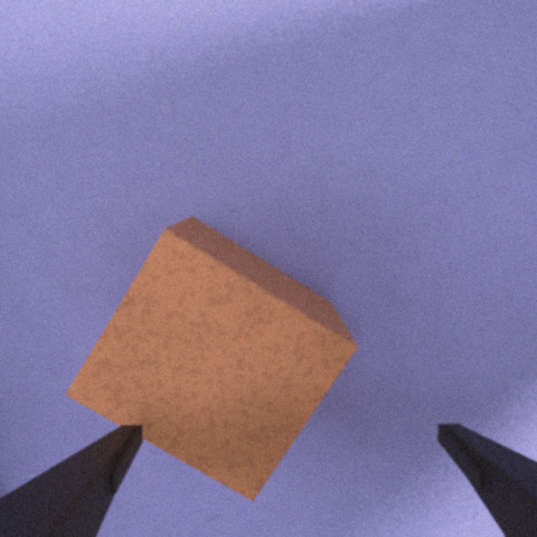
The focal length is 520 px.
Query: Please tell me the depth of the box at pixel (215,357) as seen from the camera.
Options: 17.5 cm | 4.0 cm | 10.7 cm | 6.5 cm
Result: 17.5 cm
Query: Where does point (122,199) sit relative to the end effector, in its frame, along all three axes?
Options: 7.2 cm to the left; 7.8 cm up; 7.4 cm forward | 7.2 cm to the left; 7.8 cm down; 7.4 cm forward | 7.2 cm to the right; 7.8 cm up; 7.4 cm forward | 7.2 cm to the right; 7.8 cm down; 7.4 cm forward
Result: 7.2 cm to the left; 7.8 cm up; 7.4 cm forward
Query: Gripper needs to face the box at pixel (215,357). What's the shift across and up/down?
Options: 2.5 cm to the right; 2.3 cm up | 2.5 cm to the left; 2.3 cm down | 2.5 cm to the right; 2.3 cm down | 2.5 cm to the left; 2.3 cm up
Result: 2.5 cm to the left; 2.3 cm up
